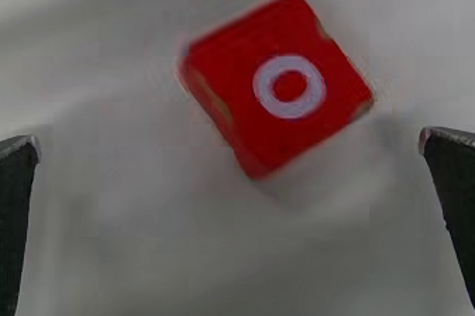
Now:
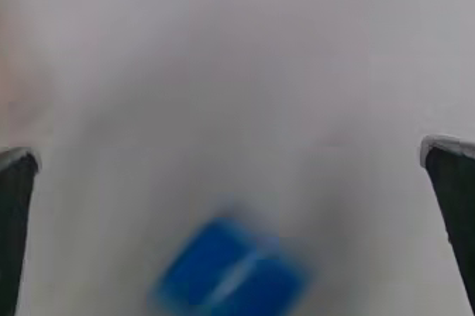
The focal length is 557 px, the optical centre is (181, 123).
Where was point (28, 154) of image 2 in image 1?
on the gripper
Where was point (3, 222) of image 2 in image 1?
on the gripper
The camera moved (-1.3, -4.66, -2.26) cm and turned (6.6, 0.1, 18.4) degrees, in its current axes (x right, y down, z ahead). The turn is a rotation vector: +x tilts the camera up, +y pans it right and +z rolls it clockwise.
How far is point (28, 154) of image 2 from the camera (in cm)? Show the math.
Same point in image 1: it moves with the camera, so can't triangulate
Estimated depth ~ 9.6 cm
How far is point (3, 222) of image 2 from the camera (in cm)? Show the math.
Same point in image 1: it moves with the camera, so can't triangulate
Estimated depth ~ 8.3 cm
